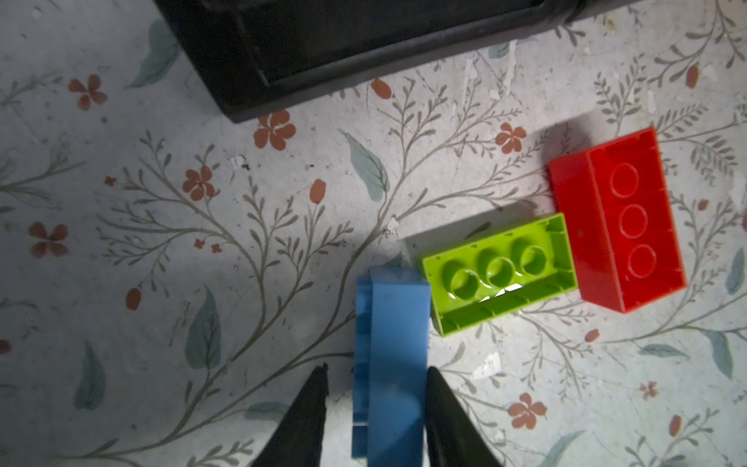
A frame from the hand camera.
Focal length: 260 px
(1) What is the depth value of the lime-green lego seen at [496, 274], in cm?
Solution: 11.3 centimetres
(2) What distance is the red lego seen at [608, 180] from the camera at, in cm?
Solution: 10.3 centimetres
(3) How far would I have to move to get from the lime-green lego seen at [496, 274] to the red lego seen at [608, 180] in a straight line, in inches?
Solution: 2.1 inches
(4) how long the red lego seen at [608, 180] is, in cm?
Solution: 6.3 centimetres
